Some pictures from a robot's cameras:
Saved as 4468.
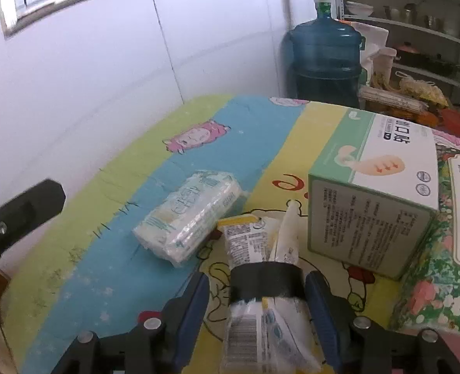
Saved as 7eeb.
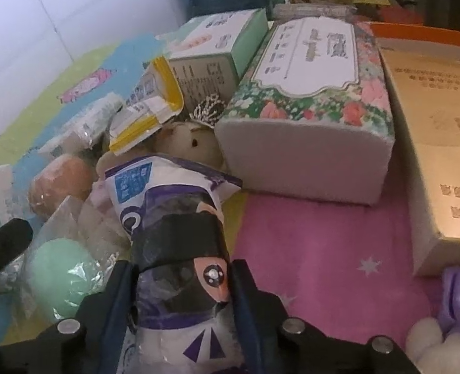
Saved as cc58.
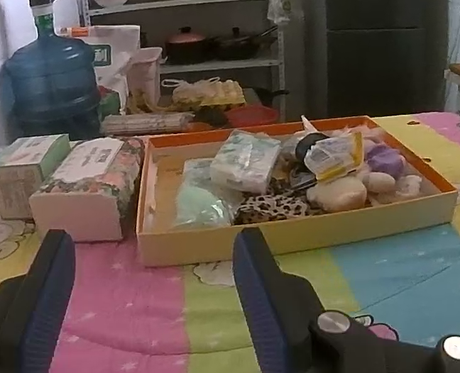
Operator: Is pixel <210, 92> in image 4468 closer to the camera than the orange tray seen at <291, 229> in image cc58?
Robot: no
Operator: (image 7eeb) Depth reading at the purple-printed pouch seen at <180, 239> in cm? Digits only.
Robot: 11.2
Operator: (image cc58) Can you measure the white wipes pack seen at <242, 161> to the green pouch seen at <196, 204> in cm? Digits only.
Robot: 7.2
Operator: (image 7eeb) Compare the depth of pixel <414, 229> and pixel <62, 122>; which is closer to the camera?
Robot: pixel <414, 229>
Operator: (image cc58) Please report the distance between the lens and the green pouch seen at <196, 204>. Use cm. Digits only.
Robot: 38.1
